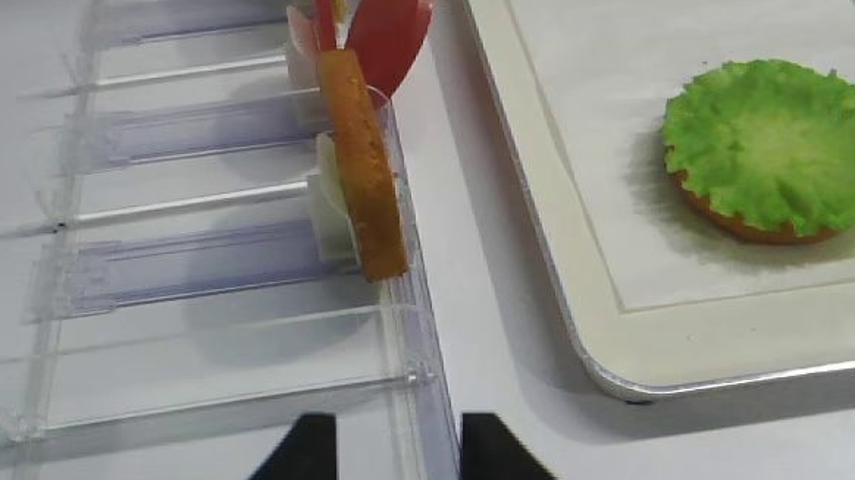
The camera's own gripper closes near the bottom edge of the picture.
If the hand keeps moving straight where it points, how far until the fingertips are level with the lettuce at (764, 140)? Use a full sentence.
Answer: Moving straight along its axis, the tool tip reaches the level of the lettuce at (764, 140) after 29.2 centimetres.
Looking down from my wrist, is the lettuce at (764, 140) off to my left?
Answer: No
